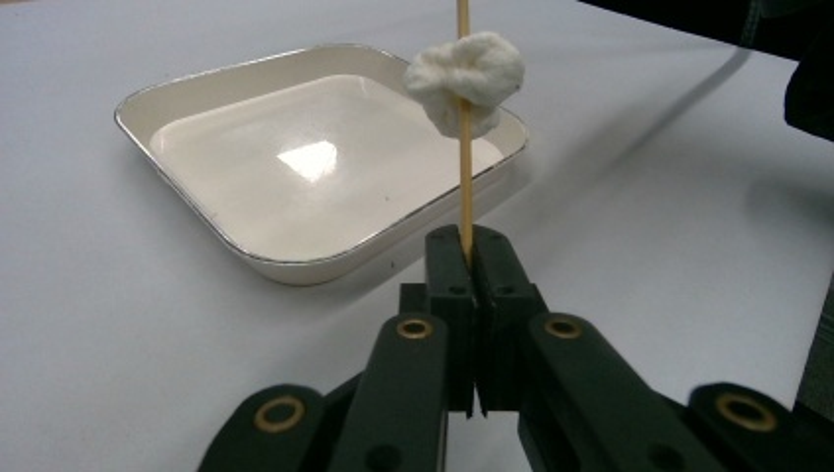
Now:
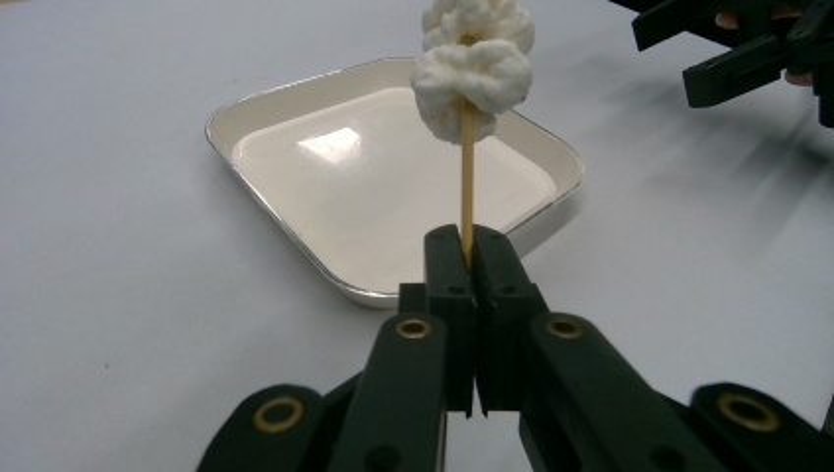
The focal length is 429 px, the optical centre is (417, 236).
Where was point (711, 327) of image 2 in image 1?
[673, 284]
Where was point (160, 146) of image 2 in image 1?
[72, 139]
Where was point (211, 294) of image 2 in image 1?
[107, 281]
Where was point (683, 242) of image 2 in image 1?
[641, 204]
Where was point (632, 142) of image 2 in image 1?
[585, 114]
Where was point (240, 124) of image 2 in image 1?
[161, 112]
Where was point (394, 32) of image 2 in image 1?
[340, 28]
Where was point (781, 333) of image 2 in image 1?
[750, 286]
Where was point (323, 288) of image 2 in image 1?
[238, 268]
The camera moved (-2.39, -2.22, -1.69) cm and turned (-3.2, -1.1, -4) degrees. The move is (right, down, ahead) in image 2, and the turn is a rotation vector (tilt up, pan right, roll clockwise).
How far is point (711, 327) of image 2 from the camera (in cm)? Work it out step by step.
Match in image 1: (673, 284)
Lens distortion: small
Corrected for the turn = (673, 284) rotated by (3.2, 1.1, 4) degrees = (680, 278)
Disparity in y = 278 - 327 = -49 px
Pixels from centre = 278 - 236 = 42 px
Depth = (focal length * move down - pixels from centre * move ahead) / disparity = (429 * (-2.22) - 42 * (-1.69)) / (-49) = (-952.38 - (-70.98)) / (-49) = -881.4 / (-49) = 18.0 cm
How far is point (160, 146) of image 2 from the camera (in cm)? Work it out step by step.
Match in image 1: (72, 139)
Lens distortion: small
Corrected for the turn = (72, 139) rotated by (3.2, 1.1, 4) degrees = (88, 91)
Disparity in x = 88 - 160 = -72 px
Pixels from centre = 88 - 417 = -329 px
Depth = (focal length * move right - pixels from centre * move ahead) / disparity = (429 * (-2.39) - (-329) * (-1.69)) / (-72) = (-1025.31 - 556.01) / (-72) = -1581.32 / (-72) = 22.0 cm
